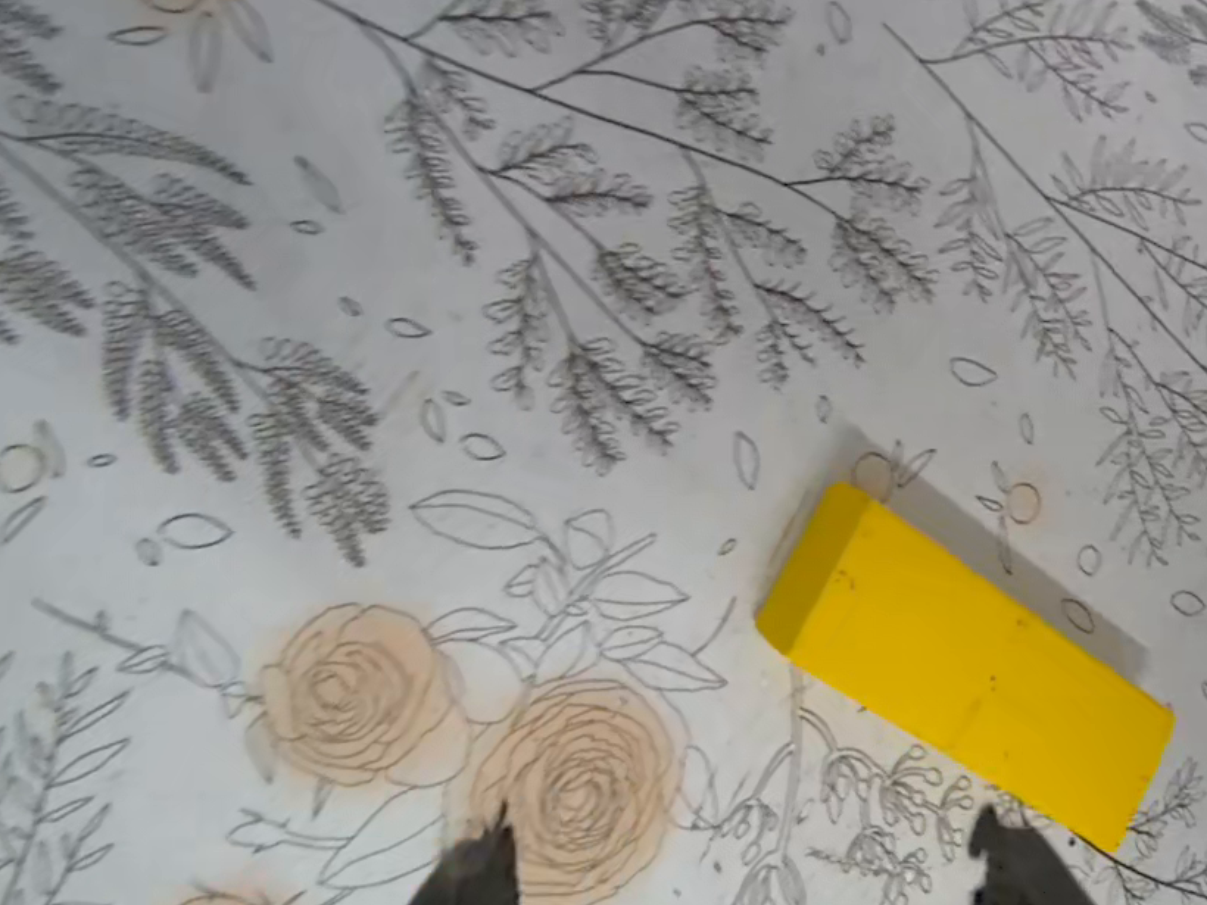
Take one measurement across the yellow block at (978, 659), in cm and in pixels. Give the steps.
Physical span ≈ 2.9 cm
Edges: (929, 742), (1014, 601)
Apparent span = √((1014 - 929)² + (742 - 601)²) = 165 px
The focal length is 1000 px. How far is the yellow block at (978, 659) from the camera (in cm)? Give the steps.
Depth = focal length · physical span / apparent span = 1000 · 2.9 / 165 = 17.6 cm
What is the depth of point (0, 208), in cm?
13.2
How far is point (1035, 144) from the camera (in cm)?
19.9
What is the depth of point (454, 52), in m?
0.15
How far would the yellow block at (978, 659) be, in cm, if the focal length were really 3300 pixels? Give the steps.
Depth = focal length · physical span / apparent span = 3300 · 2.9 / 165 = 58.0 cm
